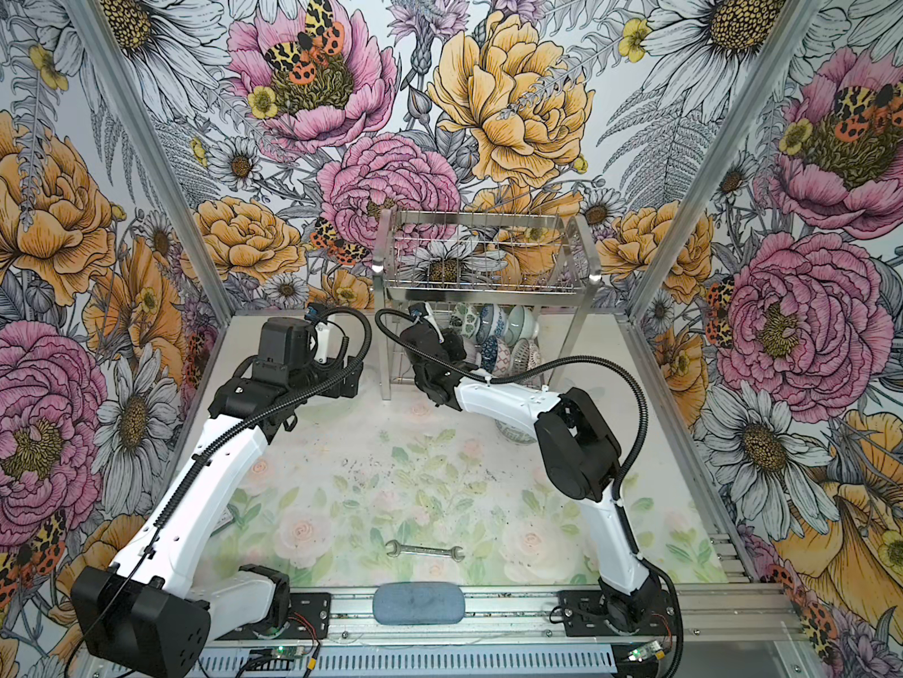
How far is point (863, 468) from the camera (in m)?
0.652
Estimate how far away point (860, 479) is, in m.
0.656
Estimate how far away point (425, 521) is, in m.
0.860
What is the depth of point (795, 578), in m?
0.766
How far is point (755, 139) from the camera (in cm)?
84.3
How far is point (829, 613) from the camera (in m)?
0.705
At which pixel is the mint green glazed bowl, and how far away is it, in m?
(521, 323), 1.052 m
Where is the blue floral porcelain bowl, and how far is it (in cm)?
(500, 317), 105.3 cm
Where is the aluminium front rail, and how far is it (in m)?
(710, 613), 0.783 m
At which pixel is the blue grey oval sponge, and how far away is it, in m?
(393, 604), 0.745 m
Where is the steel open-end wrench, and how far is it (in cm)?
(398, 547), 82.2 cm
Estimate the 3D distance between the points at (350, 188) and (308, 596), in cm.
83.7
